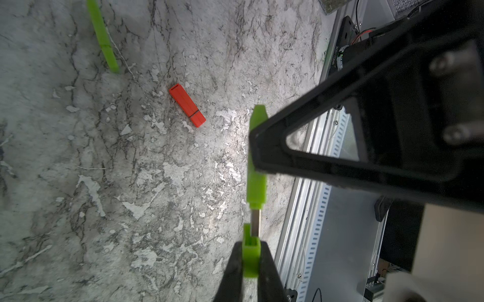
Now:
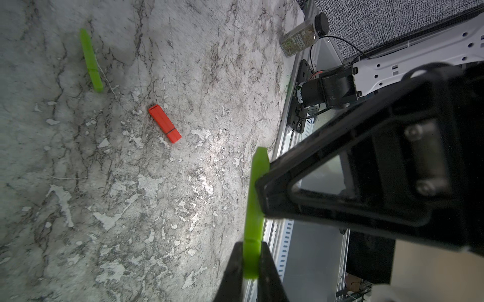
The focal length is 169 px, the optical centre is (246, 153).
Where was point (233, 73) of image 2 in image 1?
[261, 40]
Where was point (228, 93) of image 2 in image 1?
[256, 65]
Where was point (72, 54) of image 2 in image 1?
[82, 29]
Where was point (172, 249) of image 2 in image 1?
[201, 237]
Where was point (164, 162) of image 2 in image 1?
[189, 148]
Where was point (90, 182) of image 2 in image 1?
[117, 172]
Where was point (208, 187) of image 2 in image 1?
[236, 173]
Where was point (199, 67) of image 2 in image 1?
[222, 34]
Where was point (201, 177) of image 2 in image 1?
[228, 163]
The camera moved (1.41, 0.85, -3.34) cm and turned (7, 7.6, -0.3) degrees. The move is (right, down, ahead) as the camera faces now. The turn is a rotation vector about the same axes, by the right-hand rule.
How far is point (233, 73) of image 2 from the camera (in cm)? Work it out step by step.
Same point in image 1: (261, 40)
Lens distortion: small, but non-square pixels can throw off triangulation
Depth ≈ 33.5 cm
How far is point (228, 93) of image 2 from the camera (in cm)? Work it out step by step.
Same point in image 1: (256, 65)
Lens distortion: small
With the camera's turn undone = (256, 65) rotated by (-7, -7.6, 0.3) degrees = (234, 90)
Parallax in x = 234 − 228 = 6 px, too small to triangulate
Depth ≈ 32.7 cm
